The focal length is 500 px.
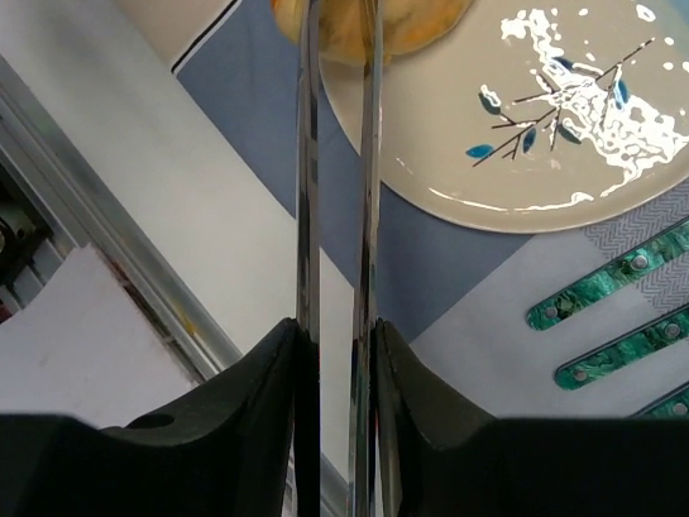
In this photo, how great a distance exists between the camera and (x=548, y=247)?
0.791ft

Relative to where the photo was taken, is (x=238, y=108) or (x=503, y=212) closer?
(x=503, y=212)

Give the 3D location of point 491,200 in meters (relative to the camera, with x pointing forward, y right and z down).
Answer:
(0.243, 0.072, -0.029)

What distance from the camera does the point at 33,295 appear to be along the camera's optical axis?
14.55 inches

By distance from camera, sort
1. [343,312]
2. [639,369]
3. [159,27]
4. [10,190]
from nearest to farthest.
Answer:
[639,369] → [343,312] → [159,27] → [10,190]

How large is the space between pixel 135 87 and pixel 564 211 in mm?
265

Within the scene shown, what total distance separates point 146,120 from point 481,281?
0.23 m

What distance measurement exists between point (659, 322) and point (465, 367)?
0.10 meters

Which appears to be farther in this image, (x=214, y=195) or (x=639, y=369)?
(x=214, y=195)

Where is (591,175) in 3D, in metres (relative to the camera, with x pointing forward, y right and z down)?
(0.226, 0.114, -0.039)

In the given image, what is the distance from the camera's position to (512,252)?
0.25 m

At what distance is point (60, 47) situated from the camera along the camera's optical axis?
335 mm

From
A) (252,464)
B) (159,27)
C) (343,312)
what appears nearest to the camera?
(252,464)

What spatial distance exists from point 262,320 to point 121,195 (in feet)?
0.42

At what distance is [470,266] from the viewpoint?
25.5cm

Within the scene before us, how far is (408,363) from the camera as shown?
4.16 inches

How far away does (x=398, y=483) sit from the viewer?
67 millimetres

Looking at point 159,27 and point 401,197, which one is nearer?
point 401,197

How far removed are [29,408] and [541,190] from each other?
397 mm

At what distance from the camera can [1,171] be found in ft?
1.19

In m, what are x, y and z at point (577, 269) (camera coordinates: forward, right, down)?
(0.238, 0.114, 0.006)

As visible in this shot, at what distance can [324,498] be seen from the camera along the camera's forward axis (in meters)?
0.30

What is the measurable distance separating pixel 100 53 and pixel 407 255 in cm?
23.8
